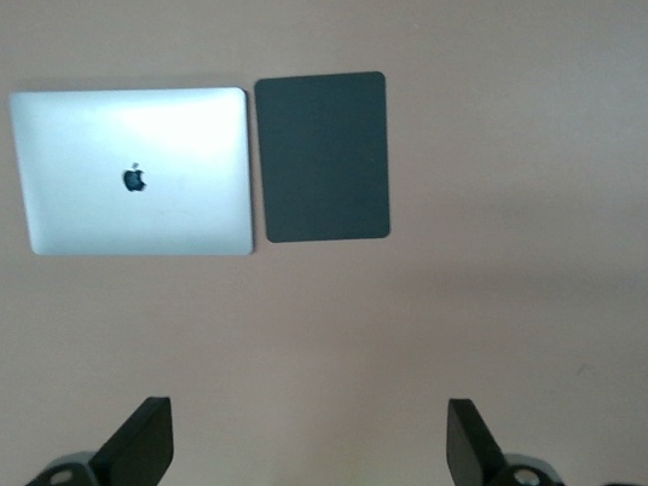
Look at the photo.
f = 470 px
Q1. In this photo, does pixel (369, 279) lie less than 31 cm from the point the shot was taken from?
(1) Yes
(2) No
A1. (2) No

